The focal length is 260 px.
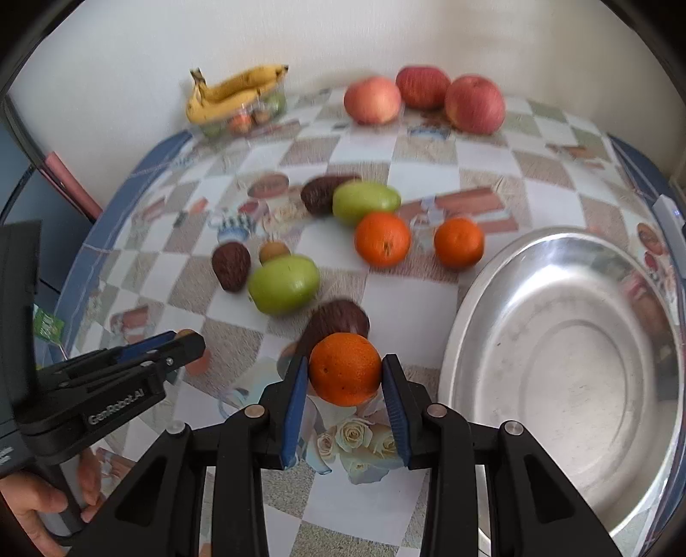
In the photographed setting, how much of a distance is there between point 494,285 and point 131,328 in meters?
0.353

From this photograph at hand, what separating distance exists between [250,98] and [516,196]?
0.396 meters

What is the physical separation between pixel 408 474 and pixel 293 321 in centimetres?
13.3

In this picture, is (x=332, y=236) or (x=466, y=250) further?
(x=332, y=236)

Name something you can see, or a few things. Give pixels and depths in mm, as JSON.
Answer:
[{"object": "checked counter", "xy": [386, 300], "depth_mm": 184}, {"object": "dark avocado", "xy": [339, 321], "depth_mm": 153}, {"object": "steel bowl", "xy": [480, 300], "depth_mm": 137}, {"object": "orange", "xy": [345, 369], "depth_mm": 111}]

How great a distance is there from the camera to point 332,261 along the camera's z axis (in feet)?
0.684

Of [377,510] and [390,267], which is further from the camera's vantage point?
[390,267]

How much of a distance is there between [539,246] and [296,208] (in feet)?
0.698

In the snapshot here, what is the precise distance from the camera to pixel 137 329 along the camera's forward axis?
9.04 inches

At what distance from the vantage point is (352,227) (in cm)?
21.8

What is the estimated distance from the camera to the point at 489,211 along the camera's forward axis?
19.0 cm

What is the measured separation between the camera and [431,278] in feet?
0.600

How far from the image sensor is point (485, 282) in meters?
0.138

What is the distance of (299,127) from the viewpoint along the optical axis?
1.059 ft

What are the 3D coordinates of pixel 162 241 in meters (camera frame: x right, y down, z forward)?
(-0.238, -0.070, 0.286)

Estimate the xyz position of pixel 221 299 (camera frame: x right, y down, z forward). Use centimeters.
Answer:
(-10.7, 0.4, 21.8)

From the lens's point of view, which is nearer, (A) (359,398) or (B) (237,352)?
(A) (359,398)

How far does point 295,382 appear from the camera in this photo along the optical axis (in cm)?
9.3
